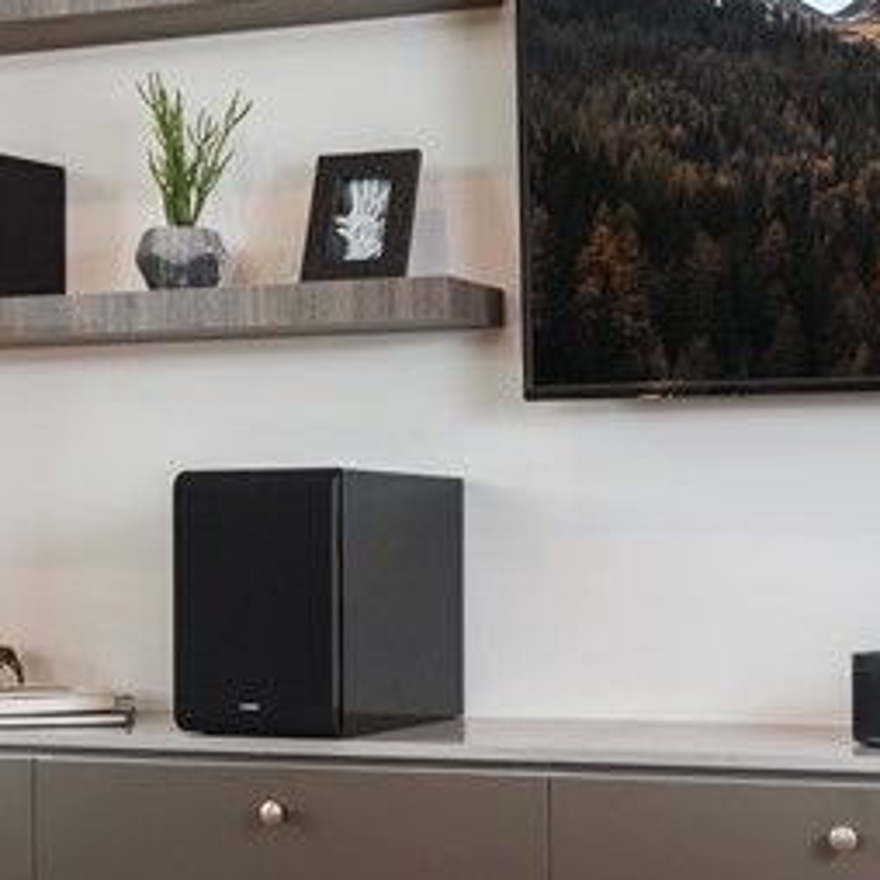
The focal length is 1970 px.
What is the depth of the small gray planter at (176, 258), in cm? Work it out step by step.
Edge pixels: (135, 258), (228, 258)
True size ≈ 13.5 cm
Apparent size = 228 - 135 = 93 px
Distance = focal length * true size / apparent size = 1970 * 13.5 / 93 = 286.0 cm
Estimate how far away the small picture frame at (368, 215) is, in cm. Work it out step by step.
Edge pixels: (361, 152), (361, 279)
True size ≈ 18.2 cm
Apparent size = 279 - 152 = 127 px
Distance = focal length * true size / apparent size = 1970 * 18.2 / 127 = 282.3 cm
